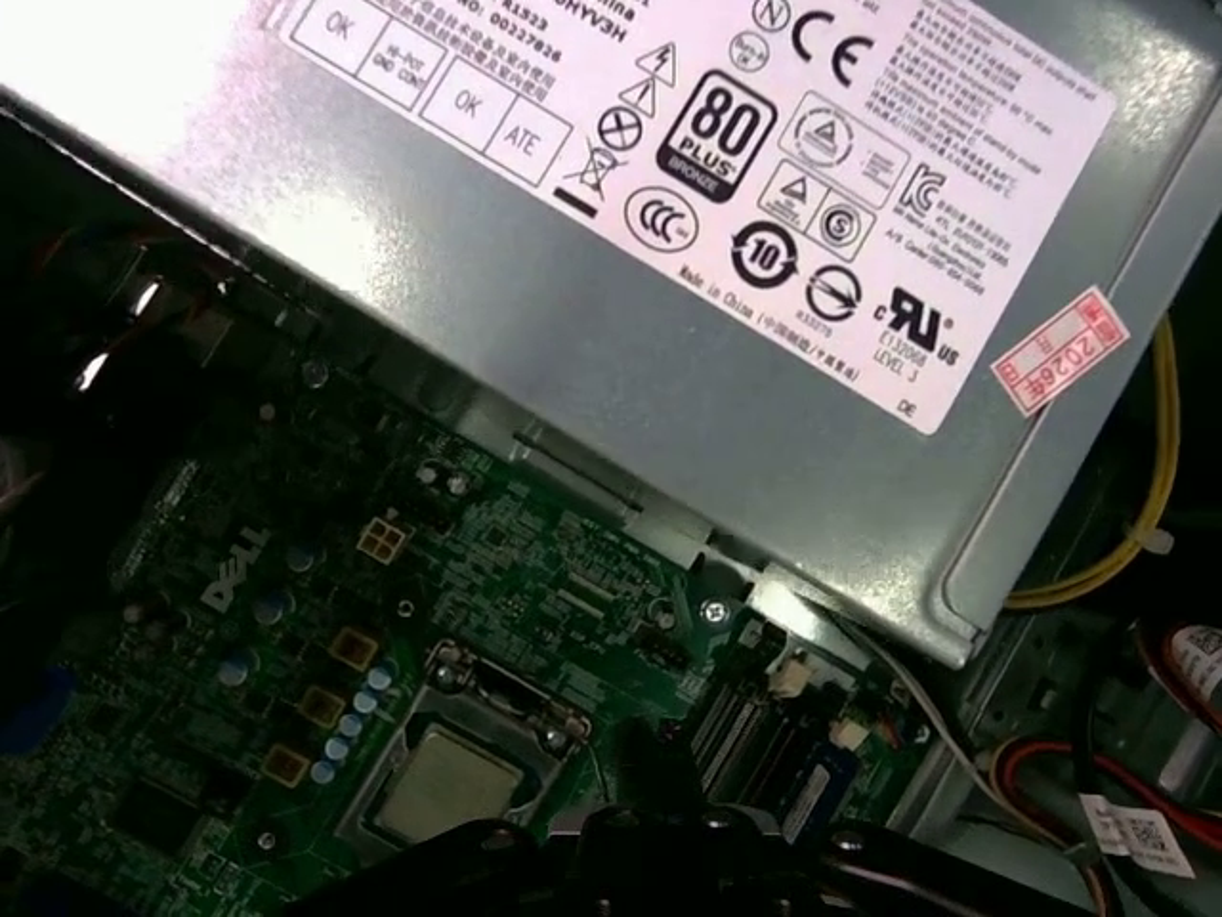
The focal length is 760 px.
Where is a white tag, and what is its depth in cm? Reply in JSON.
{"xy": [1096, 807], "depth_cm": 16.4}
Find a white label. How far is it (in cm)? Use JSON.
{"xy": [850, 170], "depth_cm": 7.9}
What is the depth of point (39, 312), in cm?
15.3
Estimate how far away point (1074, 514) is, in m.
0.24
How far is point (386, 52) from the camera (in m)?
0.07
